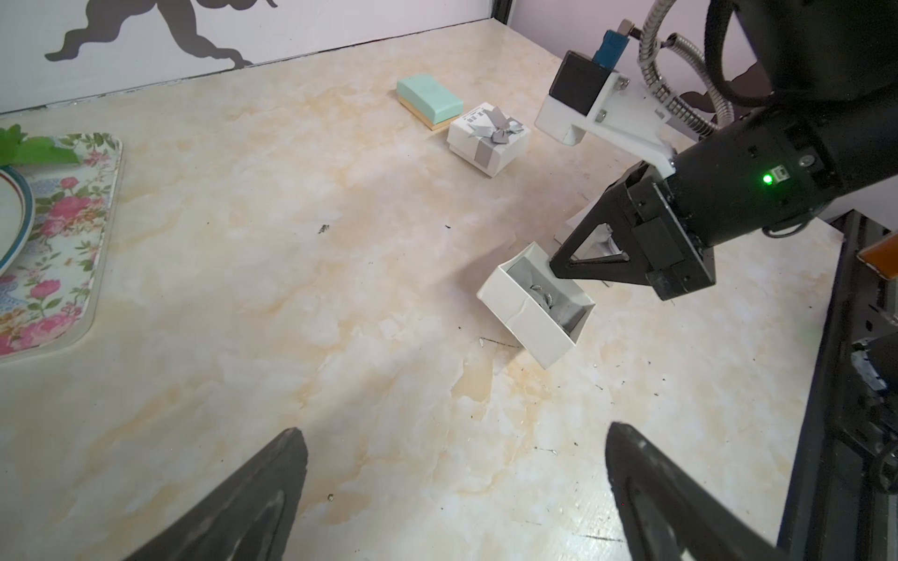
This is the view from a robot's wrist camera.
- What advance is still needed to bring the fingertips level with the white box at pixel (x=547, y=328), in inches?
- 4.4 in
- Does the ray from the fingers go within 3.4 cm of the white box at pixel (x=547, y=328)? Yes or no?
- no
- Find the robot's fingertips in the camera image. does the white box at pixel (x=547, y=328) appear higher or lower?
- higher
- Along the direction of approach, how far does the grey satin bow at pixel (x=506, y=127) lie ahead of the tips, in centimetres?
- 35.2 cm
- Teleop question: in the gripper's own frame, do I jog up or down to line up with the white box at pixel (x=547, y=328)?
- down
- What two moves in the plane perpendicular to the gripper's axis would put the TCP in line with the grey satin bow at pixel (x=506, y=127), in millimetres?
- right: 66 mm, up: 58 mm
